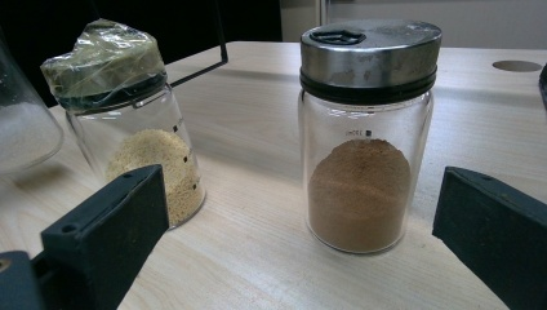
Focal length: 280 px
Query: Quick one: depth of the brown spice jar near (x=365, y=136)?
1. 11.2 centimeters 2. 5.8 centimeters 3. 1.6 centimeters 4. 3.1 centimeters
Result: 1
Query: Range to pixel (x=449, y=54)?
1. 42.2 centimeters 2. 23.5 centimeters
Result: 1
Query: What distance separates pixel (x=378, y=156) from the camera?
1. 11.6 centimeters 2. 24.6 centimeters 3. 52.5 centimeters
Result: 1
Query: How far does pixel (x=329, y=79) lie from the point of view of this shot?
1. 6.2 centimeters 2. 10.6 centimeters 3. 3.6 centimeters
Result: 2
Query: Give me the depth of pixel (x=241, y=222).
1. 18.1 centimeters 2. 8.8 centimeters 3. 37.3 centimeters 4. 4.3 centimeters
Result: 1
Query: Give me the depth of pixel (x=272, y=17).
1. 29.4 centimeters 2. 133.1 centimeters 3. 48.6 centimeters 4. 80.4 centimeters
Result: 2
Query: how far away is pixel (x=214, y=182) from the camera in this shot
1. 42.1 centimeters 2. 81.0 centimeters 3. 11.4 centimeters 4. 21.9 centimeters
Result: 4
